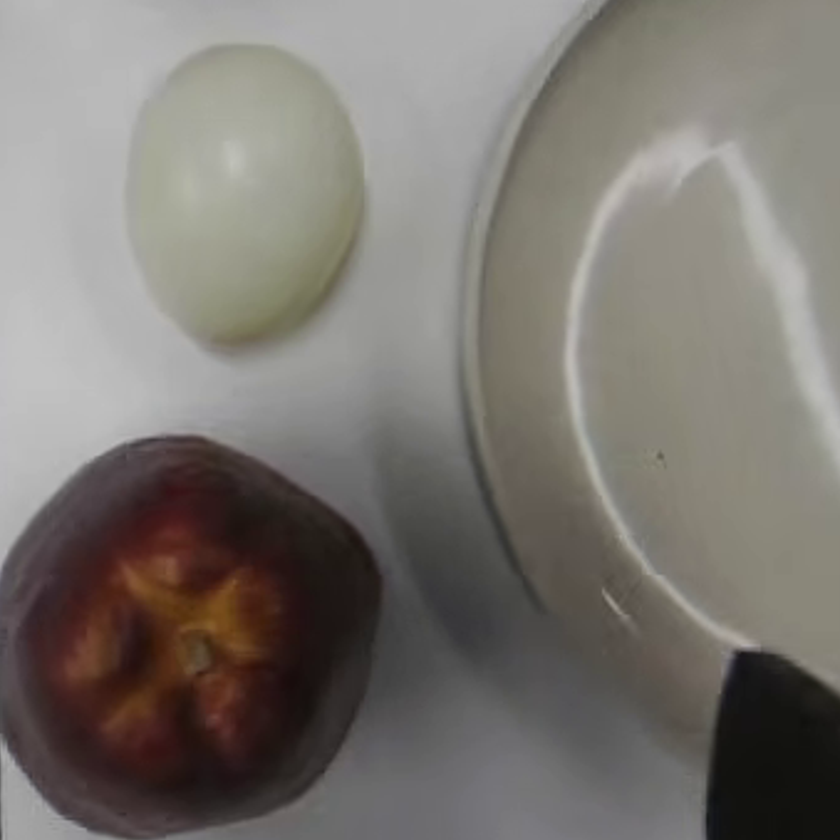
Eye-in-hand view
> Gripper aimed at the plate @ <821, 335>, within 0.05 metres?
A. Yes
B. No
B.
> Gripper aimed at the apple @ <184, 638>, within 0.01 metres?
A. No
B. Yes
A.
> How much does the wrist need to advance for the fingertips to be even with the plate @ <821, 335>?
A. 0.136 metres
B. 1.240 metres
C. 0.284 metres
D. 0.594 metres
A.
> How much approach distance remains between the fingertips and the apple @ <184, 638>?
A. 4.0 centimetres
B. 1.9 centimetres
A.
